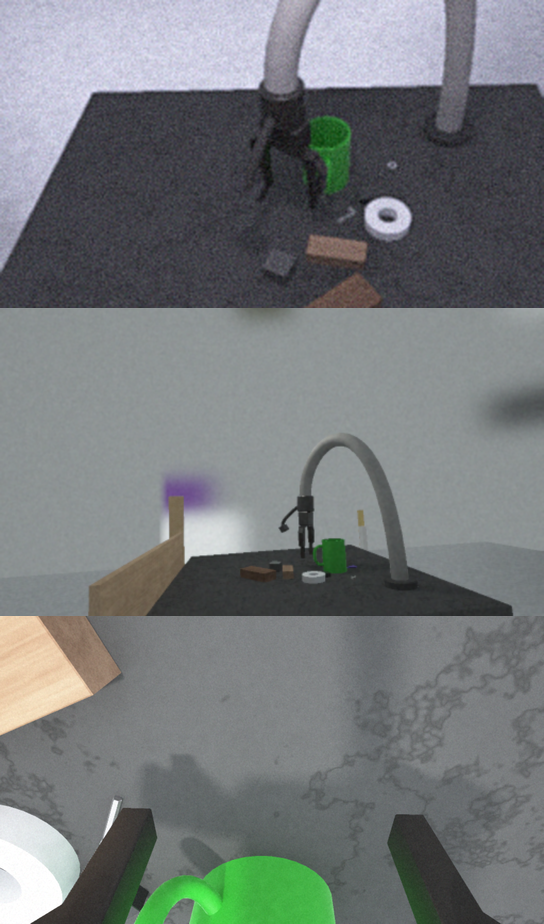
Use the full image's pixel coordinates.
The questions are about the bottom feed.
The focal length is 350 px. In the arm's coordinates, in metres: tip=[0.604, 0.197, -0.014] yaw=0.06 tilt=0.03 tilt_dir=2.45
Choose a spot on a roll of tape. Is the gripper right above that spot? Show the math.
Roll of tape: pixel (33, 867)
Going straight down, the gripper lands at: (275, 757)
Error right in the picture ≈ -0.115 m
Error up in the picture ≈ -0.054 m
Picture right, in the arm's axes = (cos(yaw), sin(yaw)) = (cos(0.06), sin(0.06)) = (0.998, 0.060)
Picture up, in the arm's axes = (-sin(yaw), cos(yaw)) = (-0.060, 0.998)
Move = error right * picture right + error up * picture up = -0.115 * (0.998, 0.060) + (-0.054) * (-0.060, 0.998) = (-0.112, -0.061) m
Target = tip + move = (0.604, 0.197) + (-0.112, -0.061) = (0.492, 0.136) m
Distance to move = sqrt((-0.112)^2 + (-0.061)^2) = 0.128 m
Lined up (within 0.02 m)? 0.128 >= 0.02, so no
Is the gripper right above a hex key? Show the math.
Hex key: pixel (112, 813)
Going straight down, the gripper lands at: (275, 757)
Error right in the picture ≈ -0.078 m
Error up in the picture ≈ -0.032 m
Picture right, in the arm's axes = (cos(yaw), sin(yaw)) = (cos(0.06), sin(0.06)) = (0.998, 0.060)
Picture up, in the arm's axes = (-sin(yaw), cos(yaw)) = (-0.060, 0.998)
Move = error right * picture right + error up * picture up = -0.078 * (0.998, 0.060) + (-0.032) * (-0.060, 0.998) = (-0.076, -0.037) m
Target = tip + move = (0.604, 0.197) + (-0.076, -0.037) = (0.528, 0.160) m
Distance to move = sqrt((-0.076)^2 + (-0.037)^2) = 0.085 m
Lined up (within 0.02 m)? 0.085 >= 0.02, so no
